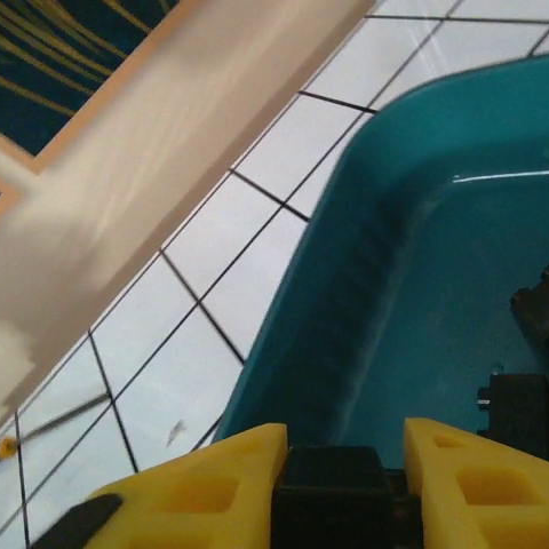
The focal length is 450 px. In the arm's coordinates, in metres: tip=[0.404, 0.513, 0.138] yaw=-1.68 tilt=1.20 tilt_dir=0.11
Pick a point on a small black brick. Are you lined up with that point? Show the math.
Small black brick: at (329, 491)
Spot straight below the gripper: (492, 530)
Gap right in the picture ≈ 0.011 m (as if seen from straight overhead; perspective puts the point's pixel left of the landing spot)
Gap up in the picture ≈ -0.015 m (as if seen from straight overhead; perspective puts the point's pixel above the landing spot)
Picture right, in the arm's axes = (cos(yaw), sin(yaw)) = (cos(-1.68), sin(-1.68)) = (-0.109, -0.994)
Picture up, in the arm's axes = (-sin(yaw), cos(yaw)) = (0.994, -0.109)
Move = gap right × picture right + gap up × picture up = 0.011 × (-0.109, -0.994) + (-0.015) × (0.994, -0.109) = (-0.016, -0.009) m
Goal = tip + move = (0.404, 0.513) + (-0.016, -0.009) = (0.388, 0.504) m
Distance to move = √((-0.016)² + (-0.009)²) = 0.018 m
Lined up (within 0.02 m)? 0.018 < 0.02, so yes
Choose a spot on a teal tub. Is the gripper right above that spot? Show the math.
Teal tub: at (347, 263)
Spot straight below the gripper: (492, 530)
Gap right in the picture ≈ -0.037 m
Gap up in the picture ≈ 0.119 m
Picture right, in the arm's axes = (cos(yaw), sin(yaw)) = (cos(-1.68), sin(-1.68)) = (-0.109, -0.994)
Picture up, in the arm's axes = (-sin(yaw), cos(yaw)) = (0.994, -0.109)
Move = gap right × picture right + gap up × picture up = -0.037 × (-0.109, -0.994) + 0.119 × (0.994, -0.109) = (0.122, 0.024) m
Goal = tip + move = (0.404, 0.513) + (0.122, 0.024) = (0.526, 0.537) m
Distance to move = √(0.122² + 0.024²) = 0.124 m
Lined up (within 0.02 m)? 0.124 ≥ 0.02, so no
